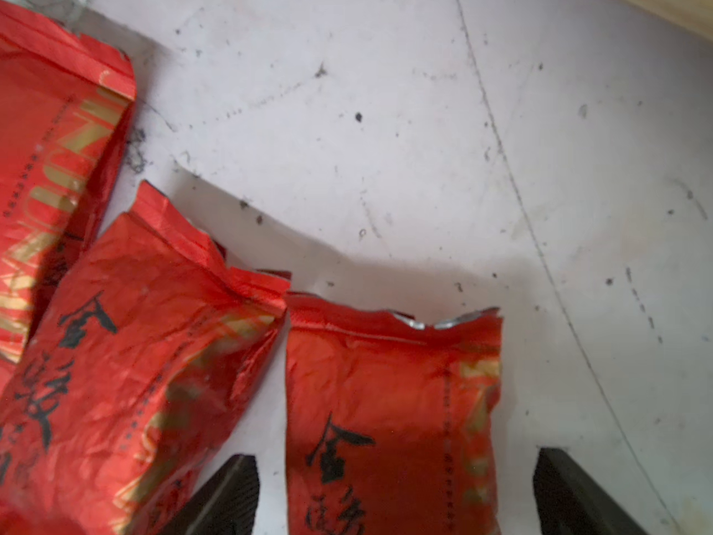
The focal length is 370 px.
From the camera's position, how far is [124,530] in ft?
0.304

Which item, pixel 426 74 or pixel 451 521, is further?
pixel 426 74

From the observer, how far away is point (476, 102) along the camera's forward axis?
10.1 centimetres

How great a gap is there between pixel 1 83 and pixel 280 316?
99 mm

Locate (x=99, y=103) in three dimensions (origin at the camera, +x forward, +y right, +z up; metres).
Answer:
(0.113, -0.072, 0.044)

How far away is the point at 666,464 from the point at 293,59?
0.497 ft

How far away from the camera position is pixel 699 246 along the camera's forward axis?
0.092m

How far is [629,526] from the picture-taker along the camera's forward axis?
68 millimetres

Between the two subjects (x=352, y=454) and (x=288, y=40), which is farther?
(x=288, y=40)

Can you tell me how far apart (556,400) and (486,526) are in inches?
1.53

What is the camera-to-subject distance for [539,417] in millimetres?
102

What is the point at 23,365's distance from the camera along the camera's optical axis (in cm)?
10.2

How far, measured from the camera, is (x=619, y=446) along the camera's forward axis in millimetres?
98

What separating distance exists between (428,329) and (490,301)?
27mm

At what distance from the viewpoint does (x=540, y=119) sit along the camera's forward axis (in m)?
0.098

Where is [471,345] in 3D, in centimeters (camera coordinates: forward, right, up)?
(8.6, 2.8, -1.7)

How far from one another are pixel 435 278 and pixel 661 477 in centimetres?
8.1

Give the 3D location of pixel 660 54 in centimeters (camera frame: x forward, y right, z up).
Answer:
(9.1, 8.2, 5.3)

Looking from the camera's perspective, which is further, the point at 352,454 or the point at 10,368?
the point at 10,368

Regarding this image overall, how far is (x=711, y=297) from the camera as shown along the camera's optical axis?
3.61 inches

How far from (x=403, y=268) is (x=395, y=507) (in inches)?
2.20
